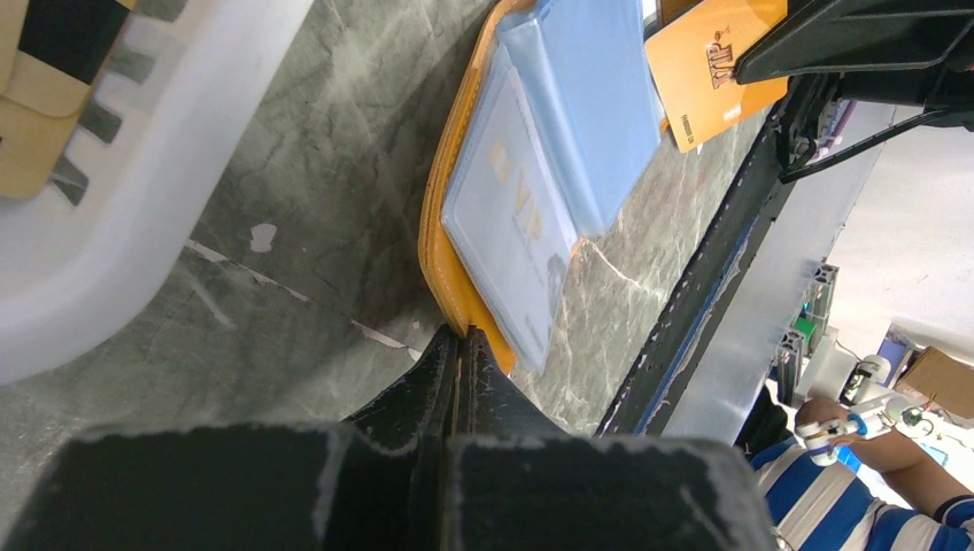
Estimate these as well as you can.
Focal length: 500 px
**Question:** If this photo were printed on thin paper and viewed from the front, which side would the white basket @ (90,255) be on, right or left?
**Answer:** Left

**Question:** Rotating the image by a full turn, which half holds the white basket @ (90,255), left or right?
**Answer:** Left

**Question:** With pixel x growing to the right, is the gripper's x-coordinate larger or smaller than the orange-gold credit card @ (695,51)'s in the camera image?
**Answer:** Smaller

